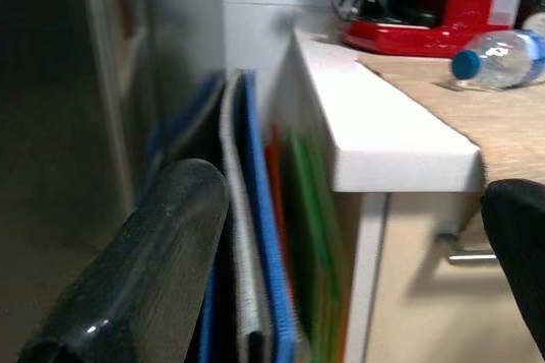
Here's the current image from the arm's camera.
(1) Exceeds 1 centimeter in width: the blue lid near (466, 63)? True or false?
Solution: true
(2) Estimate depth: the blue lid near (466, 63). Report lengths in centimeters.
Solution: 40.8 centimeters
